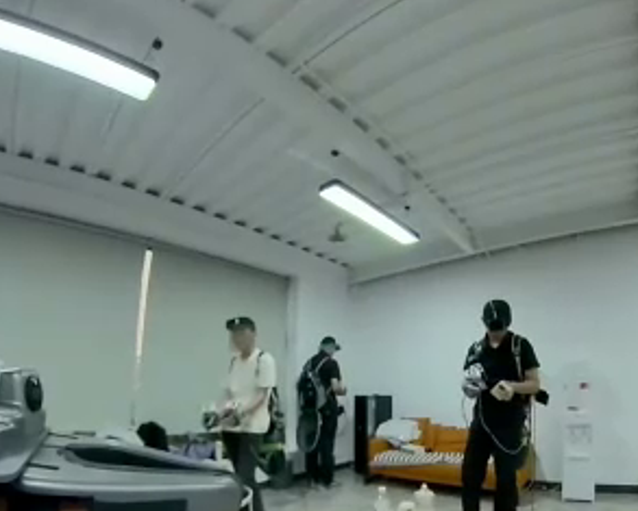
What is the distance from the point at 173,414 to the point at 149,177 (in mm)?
2163

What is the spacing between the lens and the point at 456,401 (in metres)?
3.127

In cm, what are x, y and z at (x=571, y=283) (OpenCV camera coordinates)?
(244.0, 13.1, 269.3)

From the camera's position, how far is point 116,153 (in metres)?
2.614

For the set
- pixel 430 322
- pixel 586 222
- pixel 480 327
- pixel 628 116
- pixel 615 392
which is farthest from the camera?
pixel 430 322

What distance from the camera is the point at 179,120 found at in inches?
91.72

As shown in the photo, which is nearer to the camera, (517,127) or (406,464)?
(517,127)

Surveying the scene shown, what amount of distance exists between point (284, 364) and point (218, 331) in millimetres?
887

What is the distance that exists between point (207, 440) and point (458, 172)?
11.186 ft

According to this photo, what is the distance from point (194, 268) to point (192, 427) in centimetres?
163.3

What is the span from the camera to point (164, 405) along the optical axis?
2.888 meters

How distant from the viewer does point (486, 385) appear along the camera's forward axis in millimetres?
1699

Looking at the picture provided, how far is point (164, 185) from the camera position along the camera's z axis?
10.080 feet

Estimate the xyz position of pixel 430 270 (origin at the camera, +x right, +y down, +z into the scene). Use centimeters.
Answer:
(134.5, 14.6, 394.3)

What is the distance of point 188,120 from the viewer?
233.9 cm

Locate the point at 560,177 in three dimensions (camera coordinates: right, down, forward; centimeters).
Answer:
(194.7, -78.6, 240.9)

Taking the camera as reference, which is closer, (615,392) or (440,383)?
(615,392)

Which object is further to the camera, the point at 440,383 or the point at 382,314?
the point at 382,314

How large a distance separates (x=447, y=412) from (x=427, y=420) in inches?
10.21

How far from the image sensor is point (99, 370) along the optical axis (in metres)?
2.671

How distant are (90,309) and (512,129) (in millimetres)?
3675

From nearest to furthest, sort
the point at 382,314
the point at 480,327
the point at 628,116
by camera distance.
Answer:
the point at 628,116 < the point at 480,327 < the point at 382,314

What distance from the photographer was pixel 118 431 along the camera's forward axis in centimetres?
246.0
